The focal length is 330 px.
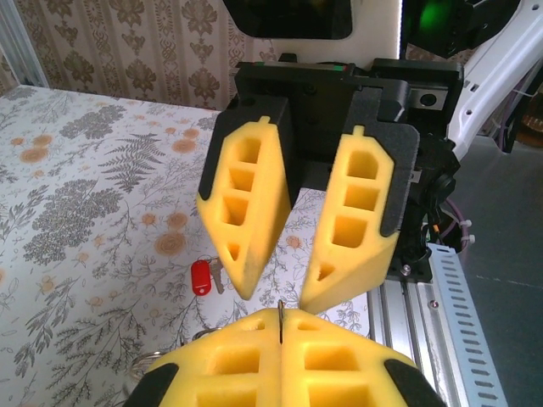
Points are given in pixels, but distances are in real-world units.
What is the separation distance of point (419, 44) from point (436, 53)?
0.013m

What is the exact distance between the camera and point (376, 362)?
0.063 meters

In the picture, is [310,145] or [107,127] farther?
[107,127]

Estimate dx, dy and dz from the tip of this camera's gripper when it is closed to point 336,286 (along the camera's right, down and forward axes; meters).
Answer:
(0.018, -0.008, 0.013)

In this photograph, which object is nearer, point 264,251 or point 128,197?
point 264,251

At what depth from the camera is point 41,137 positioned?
0.568m

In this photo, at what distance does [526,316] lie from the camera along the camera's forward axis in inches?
15.61

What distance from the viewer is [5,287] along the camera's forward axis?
37.0 cm

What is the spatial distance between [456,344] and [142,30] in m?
0.741

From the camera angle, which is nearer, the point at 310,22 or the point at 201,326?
the point at 310,22

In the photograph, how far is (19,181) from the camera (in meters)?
0.490

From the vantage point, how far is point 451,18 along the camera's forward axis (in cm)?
19.1

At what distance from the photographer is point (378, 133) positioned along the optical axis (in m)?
0.114

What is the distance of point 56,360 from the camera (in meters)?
0.320

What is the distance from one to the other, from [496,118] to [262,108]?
2.341ft

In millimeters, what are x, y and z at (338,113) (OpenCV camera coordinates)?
(26, -38, 137)

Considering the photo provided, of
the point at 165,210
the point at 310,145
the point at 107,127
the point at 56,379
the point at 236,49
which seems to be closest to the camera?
the point at 310,145

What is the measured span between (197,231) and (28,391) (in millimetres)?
233

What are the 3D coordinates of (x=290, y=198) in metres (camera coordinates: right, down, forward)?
(0.008, -0.002, 0.156)

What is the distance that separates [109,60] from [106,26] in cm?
7.0

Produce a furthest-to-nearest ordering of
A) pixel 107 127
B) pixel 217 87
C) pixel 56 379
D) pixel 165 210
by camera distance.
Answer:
pixel 217 87
pixel 107 127
pixel 165 210
pixel 56 379

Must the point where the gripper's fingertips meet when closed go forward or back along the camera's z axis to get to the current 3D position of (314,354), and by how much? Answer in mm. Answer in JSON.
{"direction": "back", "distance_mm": 21}

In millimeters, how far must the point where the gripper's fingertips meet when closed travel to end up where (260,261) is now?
35

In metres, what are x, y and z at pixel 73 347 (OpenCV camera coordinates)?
(-0.203, 0.145, 0.330)

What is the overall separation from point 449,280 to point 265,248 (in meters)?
0.385

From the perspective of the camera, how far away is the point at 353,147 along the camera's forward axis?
11.5 centimetres

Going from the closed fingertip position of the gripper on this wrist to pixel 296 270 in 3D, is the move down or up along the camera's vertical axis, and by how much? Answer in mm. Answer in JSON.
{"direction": "down", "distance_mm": 50}
